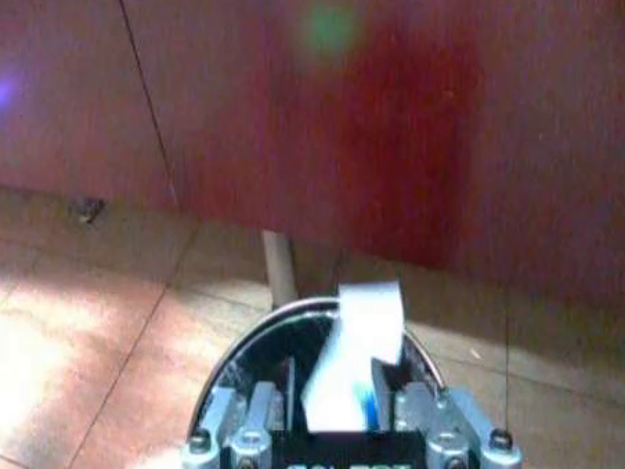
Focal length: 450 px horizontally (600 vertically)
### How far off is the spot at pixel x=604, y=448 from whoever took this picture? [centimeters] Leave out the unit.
61.4

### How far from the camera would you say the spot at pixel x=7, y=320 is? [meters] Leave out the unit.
0.823

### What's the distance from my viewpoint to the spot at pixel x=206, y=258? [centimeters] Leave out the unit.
87.7

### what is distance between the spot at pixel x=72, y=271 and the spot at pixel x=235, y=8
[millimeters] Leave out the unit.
621

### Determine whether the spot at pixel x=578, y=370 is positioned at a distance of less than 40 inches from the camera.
yes

